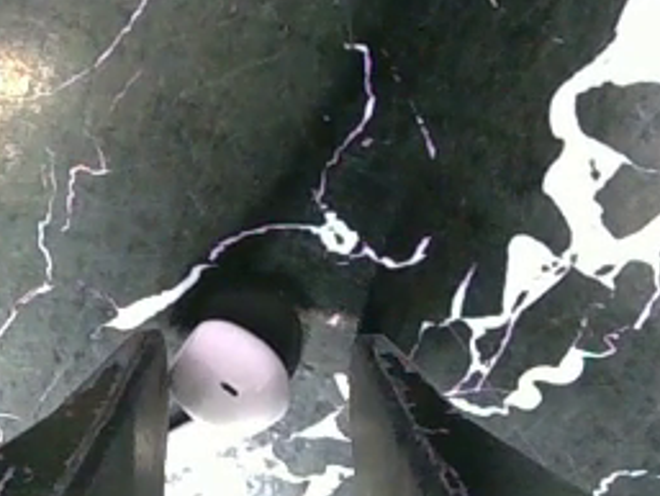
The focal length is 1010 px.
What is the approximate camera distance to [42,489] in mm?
88

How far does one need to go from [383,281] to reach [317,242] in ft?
0.04

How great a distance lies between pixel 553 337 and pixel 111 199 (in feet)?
0.22

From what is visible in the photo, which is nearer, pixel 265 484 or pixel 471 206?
pixel 471 206

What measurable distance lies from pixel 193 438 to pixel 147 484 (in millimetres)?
36

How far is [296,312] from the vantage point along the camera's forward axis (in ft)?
0.50

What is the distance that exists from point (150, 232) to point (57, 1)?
0.04m

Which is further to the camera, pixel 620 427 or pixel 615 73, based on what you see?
pixel 620 427

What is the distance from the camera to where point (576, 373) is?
15.0cm

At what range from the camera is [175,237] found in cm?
14.7

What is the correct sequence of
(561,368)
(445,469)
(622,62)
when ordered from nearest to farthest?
(445,469), (622,62), (561,368)

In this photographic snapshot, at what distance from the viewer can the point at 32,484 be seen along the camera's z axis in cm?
9.0

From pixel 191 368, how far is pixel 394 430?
0.05m

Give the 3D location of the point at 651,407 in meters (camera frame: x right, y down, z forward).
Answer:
(0.047, 0.023, 0.152)

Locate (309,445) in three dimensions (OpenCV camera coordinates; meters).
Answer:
(-0.004, 0.032, 0.162)

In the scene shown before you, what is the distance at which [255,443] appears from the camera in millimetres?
163

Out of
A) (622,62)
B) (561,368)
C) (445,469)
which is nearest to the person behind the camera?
(445,469)

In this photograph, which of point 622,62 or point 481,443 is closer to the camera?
point 481,443

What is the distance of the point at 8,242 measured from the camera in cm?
15.1

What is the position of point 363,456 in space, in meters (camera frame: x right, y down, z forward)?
(0.004, 0.028, 0.135)

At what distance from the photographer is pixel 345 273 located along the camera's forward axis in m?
0.15

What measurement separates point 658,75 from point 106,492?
0.277 ft

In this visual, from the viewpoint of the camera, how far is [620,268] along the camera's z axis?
14.2 cm
